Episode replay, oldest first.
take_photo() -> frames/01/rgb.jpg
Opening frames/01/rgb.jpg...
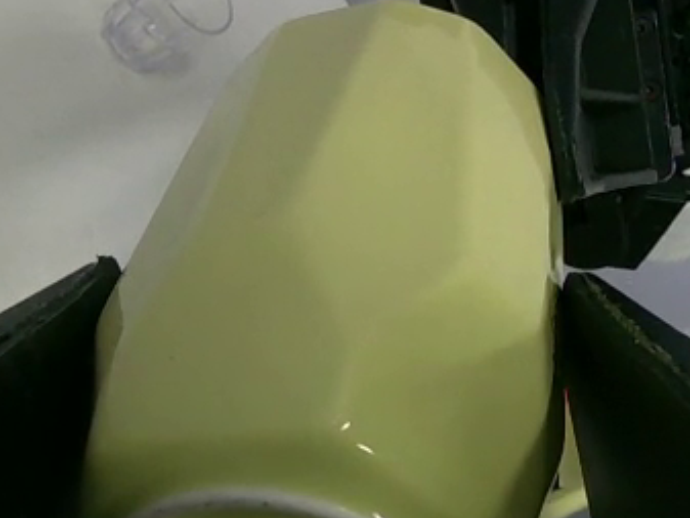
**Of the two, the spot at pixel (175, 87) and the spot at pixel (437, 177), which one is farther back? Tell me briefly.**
the spot at pixel (175, 87)

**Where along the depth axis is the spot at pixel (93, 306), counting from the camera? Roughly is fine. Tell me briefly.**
About 13 cm.

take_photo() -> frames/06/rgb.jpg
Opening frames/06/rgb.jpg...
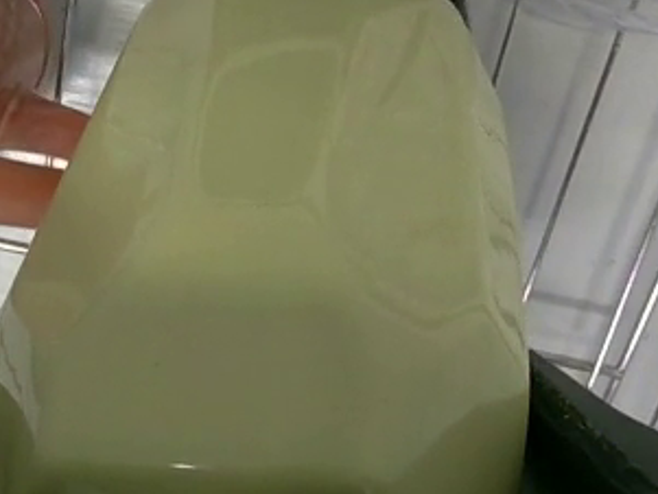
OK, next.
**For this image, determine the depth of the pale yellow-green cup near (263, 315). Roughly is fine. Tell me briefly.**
It's about 10 cm away.

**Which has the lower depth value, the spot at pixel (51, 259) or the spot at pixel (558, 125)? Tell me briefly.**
The spot at pixel (51, 259), I think.

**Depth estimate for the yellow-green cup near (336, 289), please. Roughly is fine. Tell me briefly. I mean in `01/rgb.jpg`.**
Depth: 11 cm.

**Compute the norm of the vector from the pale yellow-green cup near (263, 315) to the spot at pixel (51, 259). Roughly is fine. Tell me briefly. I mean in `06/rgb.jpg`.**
About 3 cm.

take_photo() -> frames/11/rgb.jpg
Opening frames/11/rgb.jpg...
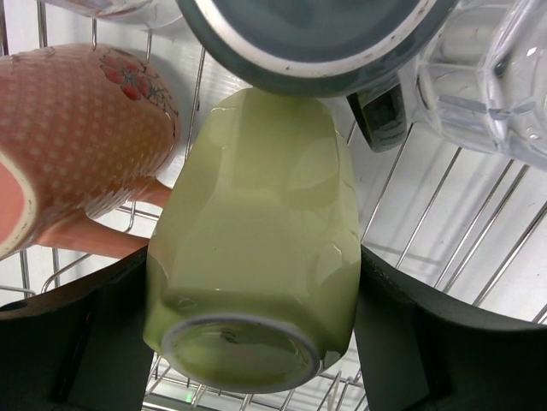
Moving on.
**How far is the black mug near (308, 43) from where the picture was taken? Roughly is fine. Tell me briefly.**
Maybe 9 cm.

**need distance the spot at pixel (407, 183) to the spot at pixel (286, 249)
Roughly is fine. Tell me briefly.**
Straight line: 16 cm.

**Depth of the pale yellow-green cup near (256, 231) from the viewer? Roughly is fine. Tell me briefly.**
About 9 cm.

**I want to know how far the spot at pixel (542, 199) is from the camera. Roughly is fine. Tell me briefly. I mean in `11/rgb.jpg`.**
Roughly 22 cm from the viewpoint.

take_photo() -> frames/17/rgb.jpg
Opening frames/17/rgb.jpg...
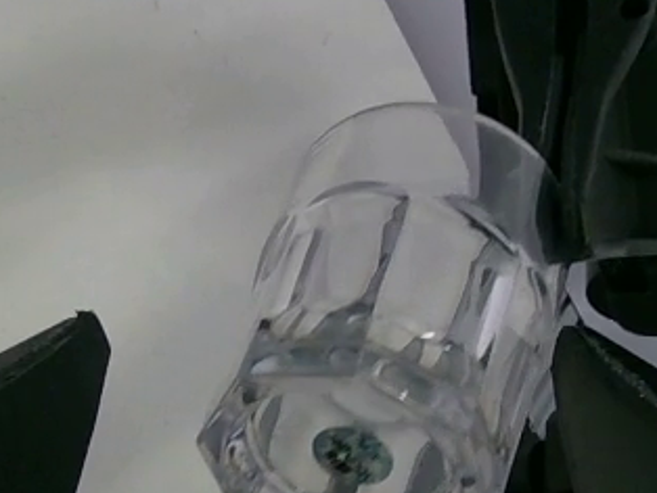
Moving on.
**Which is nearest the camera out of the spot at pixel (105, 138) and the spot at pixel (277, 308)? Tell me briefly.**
The spot at pixel (277, 308) is closer to the camera.

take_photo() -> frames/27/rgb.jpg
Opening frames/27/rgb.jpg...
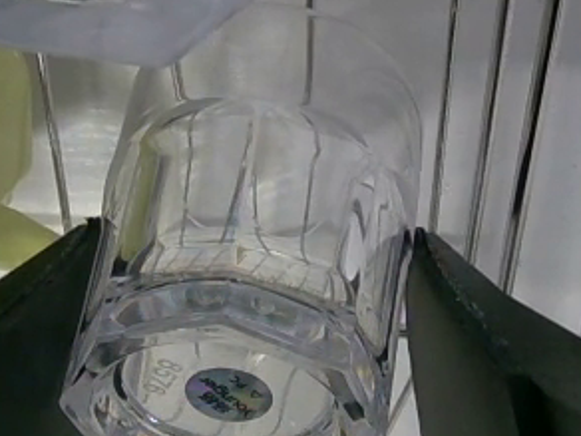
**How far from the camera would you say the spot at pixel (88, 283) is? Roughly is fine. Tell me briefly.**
13 cm, roughly.

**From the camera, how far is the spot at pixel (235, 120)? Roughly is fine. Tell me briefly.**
About 12 cm.

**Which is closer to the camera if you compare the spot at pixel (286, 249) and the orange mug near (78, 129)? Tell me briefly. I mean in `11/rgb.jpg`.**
The spot at pixel (286, 249) is nearer the lens.

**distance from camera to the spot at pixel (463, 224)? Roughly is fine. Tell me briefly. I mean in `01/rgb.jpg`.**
Estimated at 12 cm.

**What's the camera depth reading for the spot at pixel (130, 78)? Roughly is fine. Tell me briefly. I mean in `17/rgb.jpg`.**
I'd say 54 cm.

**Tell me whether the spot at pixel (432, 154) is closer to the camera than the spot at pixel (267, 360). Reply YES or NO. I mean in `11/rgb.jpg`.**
NO

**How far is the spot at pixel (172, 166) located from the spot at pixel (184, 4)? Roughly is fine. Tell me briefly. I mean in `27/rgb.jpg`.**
That's roughly 5 cm.

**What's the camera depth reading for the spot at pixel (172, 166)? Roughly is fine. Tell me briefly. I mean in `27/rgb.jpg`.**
Roughly 12 cm.

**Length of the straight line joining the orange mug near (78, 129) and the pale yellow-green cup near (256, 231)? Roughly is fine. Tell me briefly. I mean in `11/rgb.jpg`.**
Just about 7 cm.

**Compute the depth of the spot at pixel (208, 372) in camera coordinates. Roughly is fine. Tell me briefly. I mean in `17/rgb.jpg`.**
About 52 cm from the camera.

